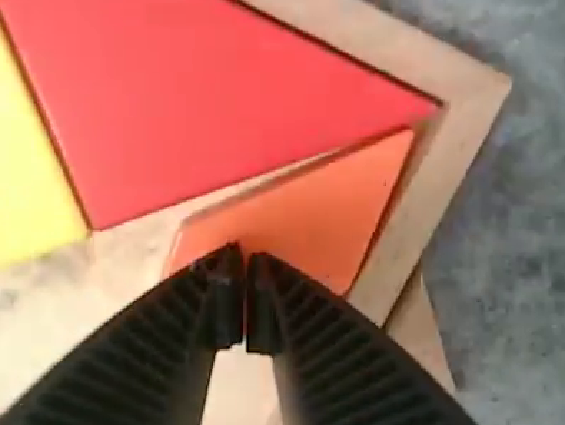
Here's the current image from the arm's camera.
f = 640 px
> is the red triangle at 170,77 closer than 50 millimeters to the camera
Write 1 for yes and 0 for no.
0
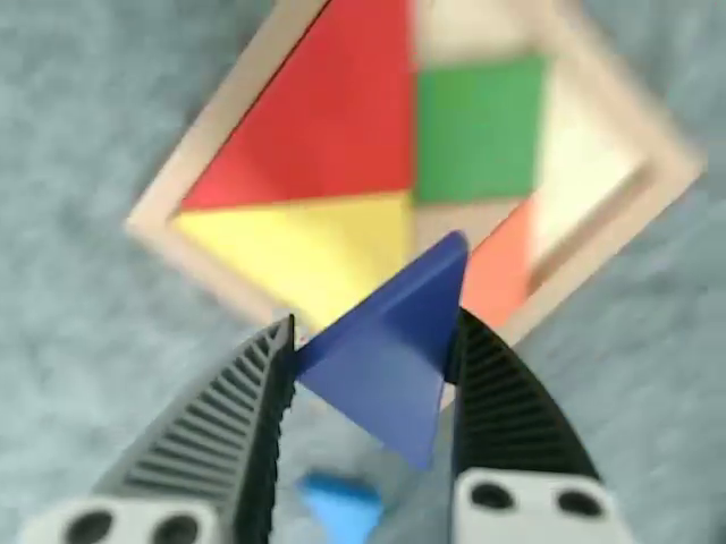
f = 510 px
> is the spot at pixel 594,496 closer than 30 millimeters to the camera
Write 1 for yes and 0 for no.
0
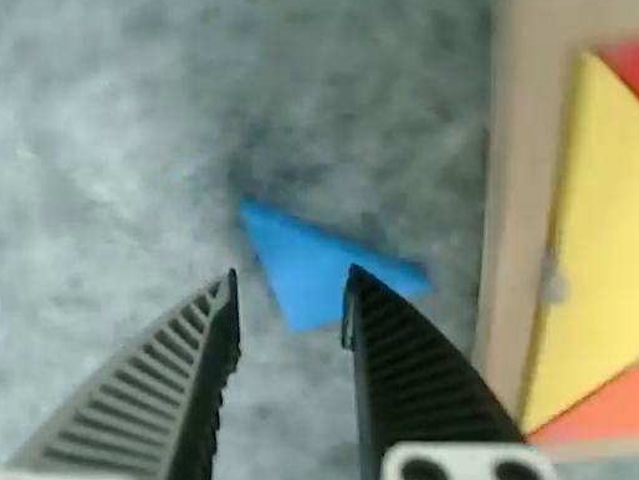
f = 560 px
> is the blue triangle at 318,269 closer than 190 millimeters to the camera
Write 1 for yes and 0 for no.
1
